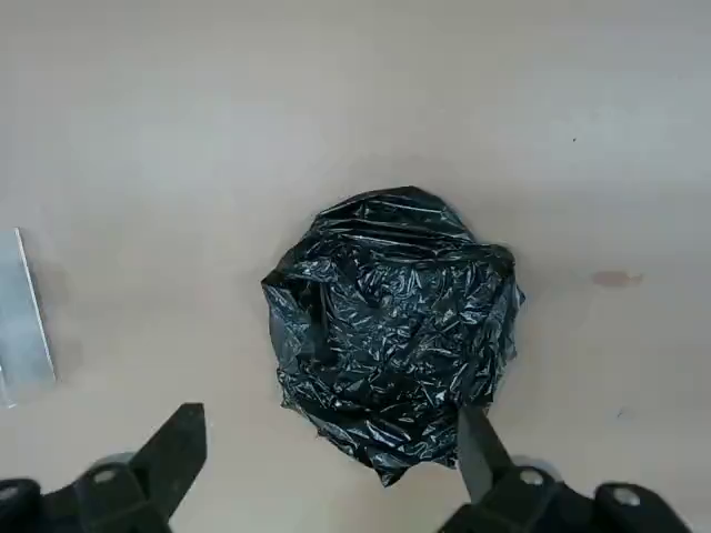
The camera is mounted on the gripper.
How far should the hand move laterally to line up with the crumpled black bag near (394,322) in inches? 2 inches right, approximately.
Advance the TCP 27 inches along its approach direction: would it remain short of the crumpled black bag? (Y/N) N
